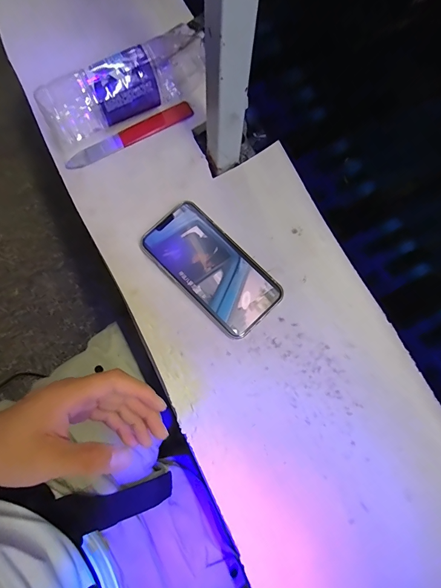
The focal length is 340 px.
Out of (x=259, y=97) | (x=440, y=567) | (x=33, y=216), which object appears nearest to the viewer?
(x=440, y=567)

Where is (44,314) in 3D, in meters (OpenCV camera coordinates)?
(-0.587, 0.072, 1.091)

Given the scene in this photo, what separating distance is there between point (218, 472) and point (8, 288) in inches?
44.86

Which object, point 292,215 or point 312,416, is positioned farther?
point 292,215

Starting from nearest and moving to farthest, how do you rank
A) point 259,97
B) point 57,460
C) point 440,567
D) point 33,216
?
point 57,460
point 440,567
point 259,97
point 33,216

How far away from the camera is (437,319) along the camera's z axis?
18.01 inches

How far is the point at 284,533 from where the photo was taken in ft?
1.064

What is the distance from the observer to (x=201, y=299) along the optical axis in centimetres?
37.7

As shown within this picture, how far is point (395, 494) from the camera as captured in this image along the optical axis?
33.3 cm

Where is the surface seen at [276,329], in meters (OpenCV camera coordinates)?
(0.062, 0.042, 0.378)

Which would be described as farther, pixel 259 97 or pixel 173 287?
pixel 259 97

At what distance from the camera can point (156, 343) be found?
0.373m

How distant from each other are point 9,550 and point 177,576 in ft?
0.713

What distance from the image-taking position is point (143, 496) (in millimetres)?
400

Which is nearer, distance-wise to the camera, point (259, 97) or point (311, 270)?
point (311, 270)

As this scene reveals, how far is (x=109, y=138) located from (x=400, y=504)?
526mm

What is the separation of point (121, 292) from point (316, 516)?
31.6cm

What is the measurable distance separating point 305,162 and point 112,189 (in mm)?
280

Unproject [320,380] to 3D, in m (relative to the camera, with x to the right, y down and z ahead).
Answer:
(0.107, 0.095, 0.363)

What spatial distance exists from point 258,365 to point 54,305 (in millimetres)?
977

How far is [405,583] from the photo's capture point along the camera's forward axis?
0.308 m

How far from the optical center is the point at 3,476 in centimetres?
22.6

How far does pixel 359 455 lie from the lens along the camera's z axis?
34.2 centimetres
